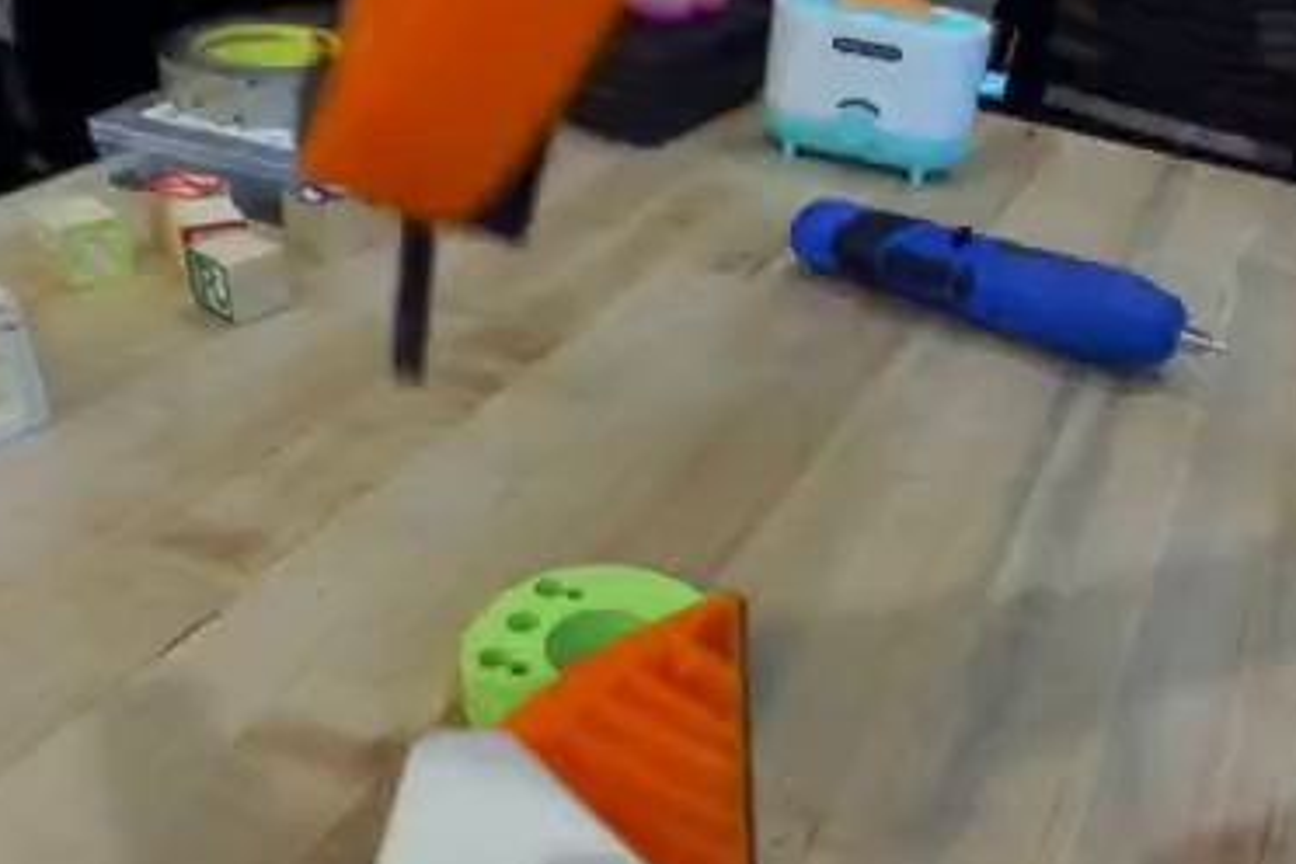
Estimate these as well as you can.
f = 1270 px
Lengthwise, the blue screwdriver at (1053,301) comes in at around 9 inches.
